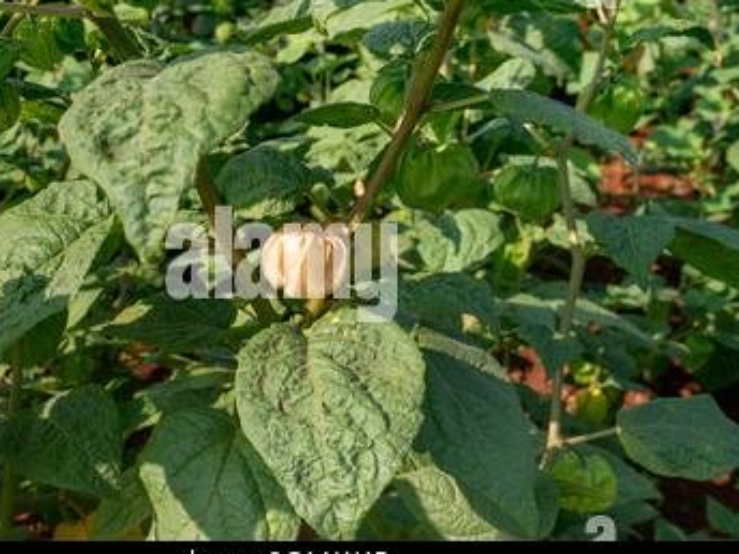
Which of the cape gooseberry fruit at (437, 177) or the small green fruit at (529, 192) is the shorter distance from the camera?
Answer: cape gooseberry fruit
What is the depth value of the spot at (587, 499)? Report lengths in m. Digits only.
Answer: 0.820
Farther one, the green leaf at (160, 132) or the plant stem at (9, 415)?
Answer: plant stem
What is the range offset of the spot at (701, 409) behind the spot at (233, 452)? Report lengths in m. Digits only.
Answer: 0.171
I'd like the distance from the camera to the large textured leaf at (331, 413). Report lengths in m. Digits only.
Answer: 0.582
